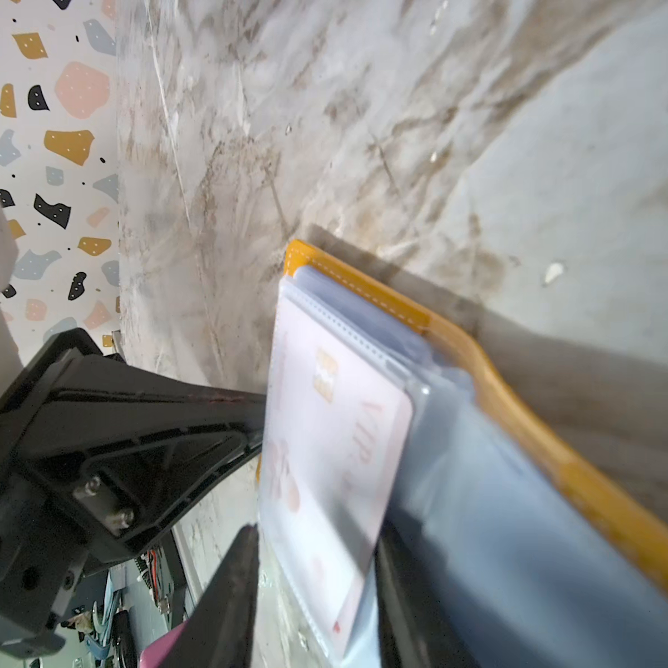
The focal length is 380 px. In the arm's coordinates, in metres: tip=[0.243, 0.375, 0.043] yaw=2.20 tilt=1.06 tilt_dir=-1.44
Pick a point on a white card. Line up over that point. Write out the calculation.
White card: at (337, 413)
Going straight down, the gripper lands at: (333, 535)
Error right in the picture: about 0.004 m
Error up in the picture: about 0.031 m
Picture right, in the arm's axes = (cos(yaw), sin(yaw)) = (cos(2.20), sin(2.20)) = (-0.589, 0.808)
Picture up, in the arm's axes = (-sin(yaw), cos(yaw)) = (-0.808, -0.589)
Move = error right * picture right + error up * picture up = 0.004 * (-0.589, 0.808) + 0.031 * (-0.808, -0.589) = (-0.027, -0.015) m
Target = tip + move = (0.243, 0.375) + (-0.027, -0.015) = (0.216, 0.360) m
Length of the move = sqrt((-0.027)^2 + (-0.015)^2) = 0.031 m
Lined up already (within 0.02 m)? 0.031 >= 0.02, so no
